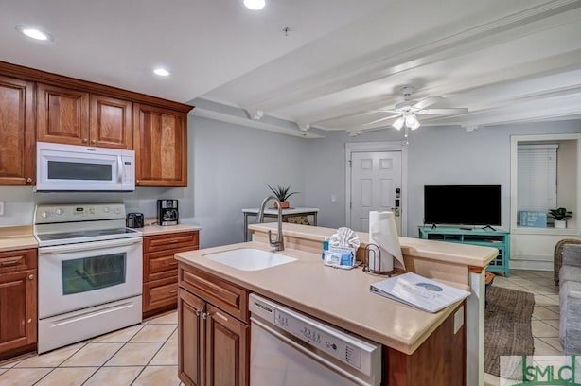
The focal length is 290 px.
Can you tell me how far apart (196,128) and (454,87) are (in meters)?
3.08

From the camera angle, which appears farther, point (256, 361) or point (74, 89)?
point (74, 89)

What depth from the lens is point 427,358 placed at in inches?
36.7

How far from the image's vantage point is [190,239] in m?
3.07

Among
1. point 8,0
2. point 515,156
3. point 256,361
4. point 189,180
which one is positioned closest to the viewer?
point 256,361

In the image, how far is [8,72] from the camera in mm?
2249

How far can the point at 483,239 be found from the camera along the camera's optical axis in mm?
4207

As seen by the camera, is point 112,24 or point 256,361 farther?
point 112,24

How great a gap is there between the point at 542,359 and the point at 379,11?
276 centimetres

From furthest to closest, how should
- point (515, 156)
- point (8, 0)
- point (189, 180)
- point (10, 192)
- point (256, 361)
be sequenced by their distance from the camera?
1. point (515, 156)
2. point (189, 180)
3. point (10, 192)
4. point (8, 0)
5. point (256, 361)

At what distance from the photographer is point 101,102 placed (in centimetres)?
272

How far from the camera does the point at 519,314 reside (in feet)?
9.41

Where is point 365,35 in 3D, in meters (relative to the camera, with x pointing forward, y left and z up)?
(2.07, -0.55, 1.14)

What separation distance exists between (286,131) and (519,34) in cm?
333

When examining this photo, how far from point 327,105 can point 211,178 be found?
1.86m

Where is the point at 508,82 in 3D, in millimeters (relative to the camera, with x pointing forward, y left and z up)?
(2710, -2088, 1054)

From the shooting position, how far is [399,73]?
2.60m

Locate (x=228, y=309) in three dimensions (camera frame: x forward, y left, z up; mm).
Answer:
(1381, 299, -566)

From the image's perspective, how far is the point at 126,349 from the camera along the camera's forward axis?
232 cm

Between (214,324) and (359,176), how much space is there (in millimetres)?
4113

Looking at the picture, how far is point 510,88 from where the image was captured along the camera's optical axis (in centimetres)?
302

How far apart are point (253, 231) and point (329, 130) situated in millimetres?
3434

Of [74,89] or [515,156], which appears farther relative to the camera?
[515,156]
